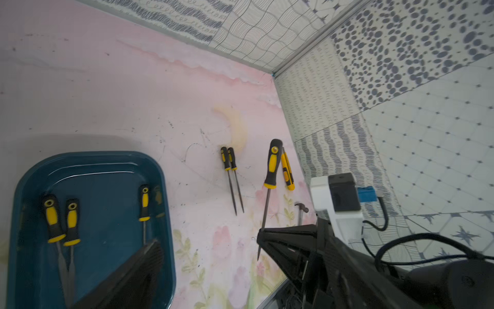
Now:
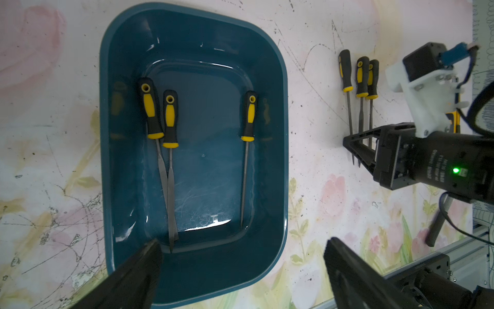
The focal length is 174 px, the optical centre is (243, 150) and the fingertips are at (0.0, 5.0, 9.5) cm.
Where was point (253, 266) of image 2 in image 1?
out of view
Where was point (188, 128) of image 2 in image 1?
[89, 223]
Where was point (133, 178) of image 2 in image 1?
[31, 284]
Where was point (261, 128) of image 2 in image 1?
[155, 208]
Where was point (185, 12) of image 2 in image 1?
[85, 154]
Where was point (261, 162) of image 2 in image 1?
[157, 233]
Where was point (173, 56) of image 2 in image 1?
[74, 173]
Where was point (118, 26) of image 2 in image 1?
[32, 173]
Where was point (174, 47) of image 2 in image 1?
[75, 168]
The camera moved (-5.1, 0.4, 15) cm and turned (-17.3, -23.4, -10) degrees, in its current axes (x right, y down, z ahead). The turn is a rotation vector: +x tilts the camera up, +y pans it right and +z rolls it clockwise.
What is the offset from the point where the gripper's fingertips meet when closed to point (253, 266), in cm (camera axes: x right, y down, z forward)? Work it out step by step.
Same point in image 1: out of view, so can't triangulate
Depth by eye ≈ 19.5 cm
Right of the camera ≈ 1.1 cm
Down from the camera ≈ 12.2 cm
Offset = (right, down, depth) - fingertips = (1.1, 12.2, 19.5) - (0.0, 5.0, 9.5) = (1.1, 7.2, 10.0) cm
Is that point where the fingertips would close? no
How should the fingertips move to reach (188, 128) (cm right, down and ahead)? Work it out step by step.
Same point in image 1: (89, 223)
Lens distortion: small, but non-square pixels can throw off triangulation
Depth by eye ≈ 21.4 cm
Right of the camera ≈ -6.8 cm
Down from the camera ≈ -2.5 cm
Offset = (right, down, depth) - fingertips = (-6.8, -2.5, 21.4) - (0.0, 5.0, 9.5) = (-6.8, -7.5, 11.9) cm
Is that point where the fingertips would close? no
